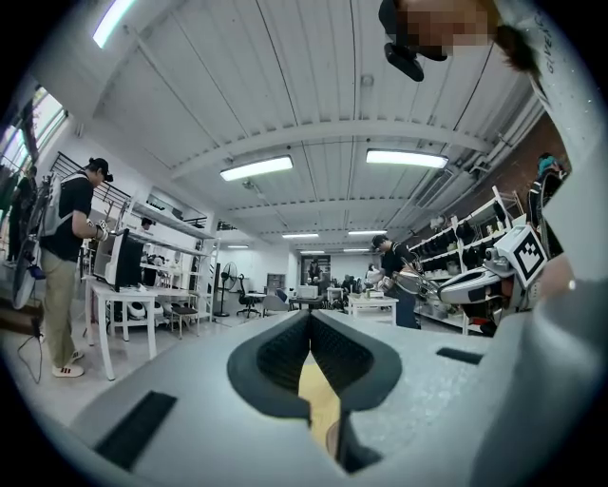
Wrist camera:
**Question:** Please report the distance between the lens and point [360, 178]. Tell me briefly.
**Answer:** It's about 2.53 m away.

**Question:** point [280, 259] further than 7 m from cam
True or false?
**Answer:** False.

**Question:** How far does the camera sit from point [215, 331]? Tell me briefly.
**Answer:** Looks like 2.08 m.

